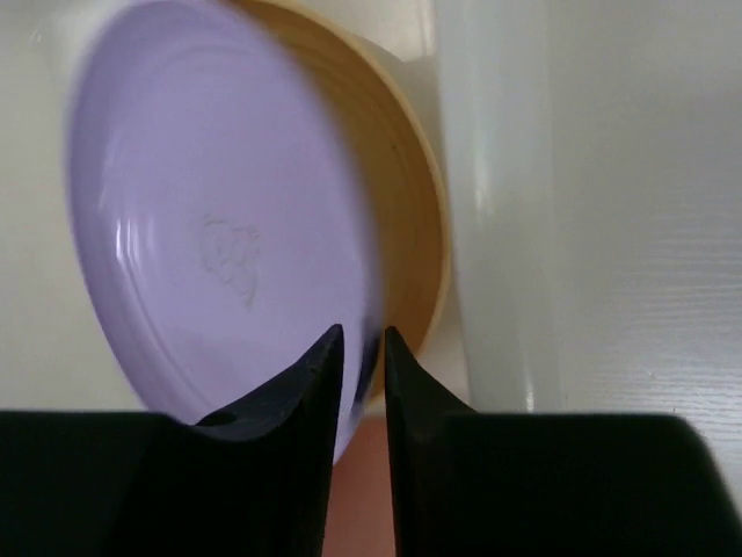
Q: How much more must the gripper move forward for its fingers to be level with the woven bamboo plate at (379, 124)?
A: 0.075m
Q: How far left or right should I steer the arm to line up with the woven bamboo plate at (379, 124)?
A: Right by 0.005m
